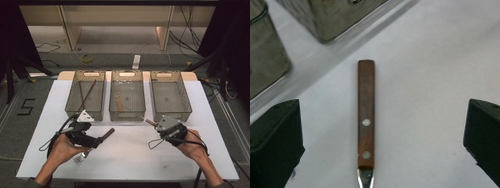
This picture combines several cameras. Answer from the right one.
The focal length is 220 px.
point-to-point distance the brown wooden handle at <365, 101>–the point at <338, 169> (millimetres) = 60
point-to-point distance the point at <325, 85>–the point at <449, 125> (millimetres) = 119
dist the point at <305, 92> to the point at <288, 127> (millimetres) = 124
